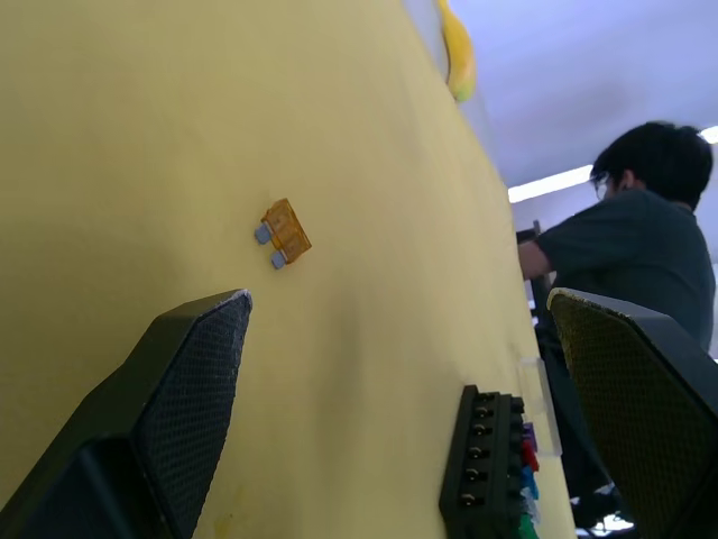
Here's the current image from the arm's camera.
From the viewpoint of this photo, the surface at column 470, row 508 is 19.4cm away.
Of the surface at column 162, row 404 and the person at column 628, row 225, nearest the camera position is the surface at column 162, row 404.
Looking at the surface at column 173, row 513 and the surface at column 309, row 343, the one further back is the surface at column 309, row 343.
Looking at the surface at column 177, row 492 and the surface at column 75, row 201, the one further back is the surface at column 75, row 201.
